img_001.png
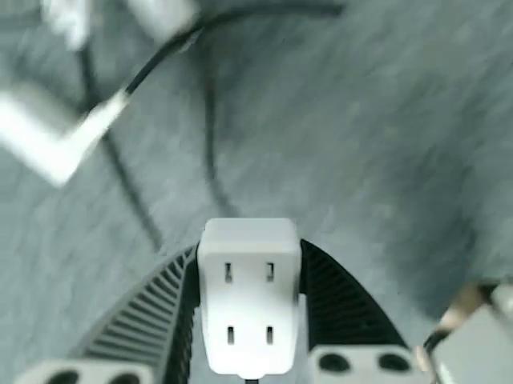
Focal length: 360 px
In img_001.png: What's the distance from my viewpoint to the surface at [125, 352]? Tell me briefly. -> Looks like 7.9 centimetres.
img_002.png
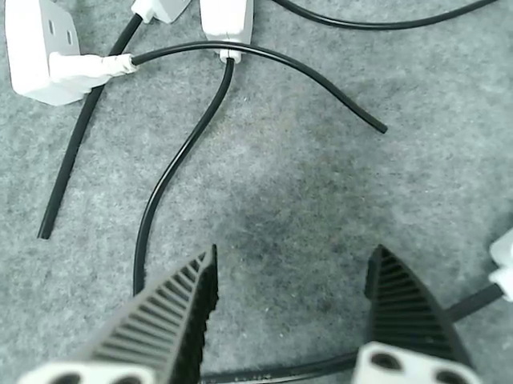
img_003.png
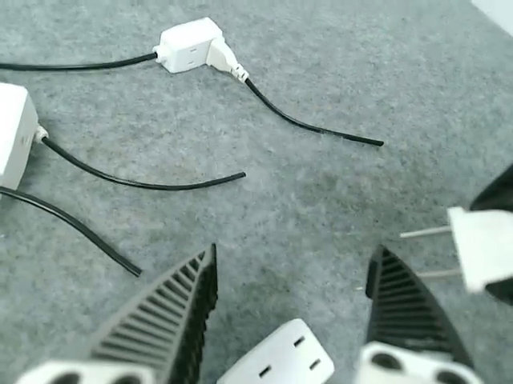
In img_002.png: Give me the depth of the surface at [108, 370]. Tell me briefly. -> Maybe 7.4 centimetres.
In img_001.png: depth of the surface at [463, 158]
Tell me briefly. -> Around 20.8 centimetres.
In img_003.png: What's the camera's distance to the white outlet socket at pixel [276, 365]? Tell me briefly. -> Somewhere near 16.2 centimetres.
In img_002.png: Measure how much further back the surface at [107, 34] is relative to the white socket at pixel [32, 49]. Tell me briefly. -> The surface at [107, 34] is farther by 4.0 centimetres.
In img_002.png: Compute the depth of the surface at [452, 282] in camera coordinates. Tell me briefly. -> 14.9 centimetres.
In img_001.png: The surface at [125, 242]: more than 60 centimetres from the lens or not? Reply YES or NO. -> NO
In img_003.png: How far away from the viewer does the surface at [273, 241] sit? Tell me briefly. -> Depth: 22.2 centimetres.
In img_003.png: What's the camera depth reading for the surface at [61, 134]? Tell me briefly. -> Its depth is about 22.7 centimetres.
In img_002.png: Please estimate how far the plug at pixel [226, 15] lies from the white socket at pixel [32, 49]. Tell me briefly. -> 9.4 centimetres or so.
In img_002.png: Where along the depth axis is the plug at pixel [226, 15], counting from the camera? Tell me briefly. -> It's 15.6 centimetres away.
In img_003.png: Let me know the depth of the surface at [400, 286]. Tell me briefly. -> Maybe 9.2 centimetres.
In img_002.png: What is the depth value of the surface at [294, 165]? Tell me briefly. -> Close to 17.2 centimetres.
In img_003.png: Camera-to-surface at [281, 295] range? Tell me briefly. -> Roughly 20.4 centimetres from the viewpoint.
